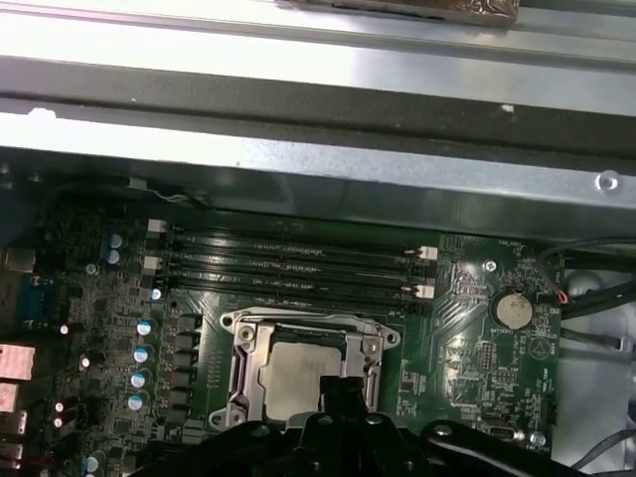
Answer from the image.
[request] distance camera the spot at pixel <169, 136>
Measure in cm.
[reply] The spot at pixel <169, 136> sits about 8.0 centimetres away.
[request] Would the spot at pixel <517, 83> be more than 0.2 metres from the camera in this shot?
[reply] yes
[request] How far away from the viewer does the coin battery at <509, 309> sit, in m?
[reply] Maybe 0.218 metres.
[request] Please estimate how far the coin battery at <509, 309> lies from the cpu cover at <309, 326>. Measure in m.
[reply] They're about 0.111 metres apart.
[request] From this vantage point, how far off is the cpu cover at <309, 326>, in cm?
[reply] Maybe 22.1 centimetres.
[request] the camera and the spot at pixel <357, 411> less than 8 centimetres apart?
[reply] no
